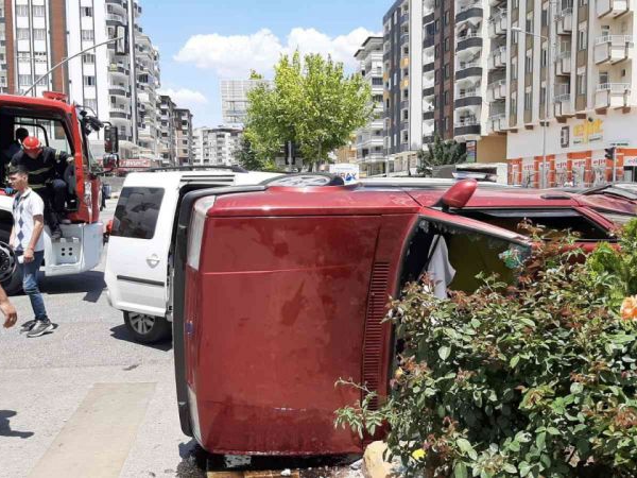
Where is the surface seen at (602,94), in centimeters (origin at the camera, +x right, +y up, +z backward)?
(1673, 854, -3956)

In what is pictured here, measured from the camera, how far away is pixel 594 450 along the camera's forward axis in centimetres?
196

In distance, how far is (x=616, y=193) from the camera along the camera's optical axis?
18.6 feet

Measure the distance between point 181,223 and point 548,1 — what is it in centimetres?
4912

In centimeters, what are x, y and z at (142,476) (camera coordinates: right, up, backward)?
(-107, -145, -424)

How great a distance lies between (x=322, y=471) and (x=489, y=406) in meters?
1.81

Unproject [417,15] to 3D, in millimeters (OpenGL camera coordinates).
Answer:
(11448, 25753, -78312)

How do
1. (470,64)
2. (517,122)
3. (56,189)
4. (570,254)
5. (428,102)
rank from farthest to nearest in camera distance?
(428,102) → (470,64) → (517,122) → (56,189) → (570,254)

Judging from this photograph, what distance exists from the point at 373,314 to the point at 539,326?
1.42 metres

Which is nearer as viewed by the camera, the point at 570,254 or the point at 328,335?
the point at 570,254

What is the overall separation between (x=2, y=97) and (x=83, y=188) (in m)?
1.79

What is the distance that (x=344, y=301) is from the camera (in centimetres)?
356

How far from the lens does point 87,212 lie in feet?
35.8

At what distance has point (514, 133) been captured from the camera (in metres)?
54.3

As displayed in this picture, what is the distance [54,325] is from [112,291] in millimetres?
1467

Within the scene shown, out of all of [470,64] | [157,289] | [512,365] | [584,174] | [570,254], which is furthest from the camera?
[470,64]

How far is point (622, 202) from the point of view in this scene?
479cm

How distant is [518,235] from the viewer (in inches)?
127

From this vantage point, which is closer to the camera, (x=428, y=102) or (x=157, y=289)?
(x=157, y=289)

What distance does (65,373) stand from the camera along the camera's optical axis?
6.68 meters

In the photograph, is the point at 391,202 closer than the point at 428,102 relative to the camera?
Yes

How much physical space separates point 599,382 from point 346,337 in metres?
1.72

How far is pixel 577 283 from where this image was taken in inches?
97.9
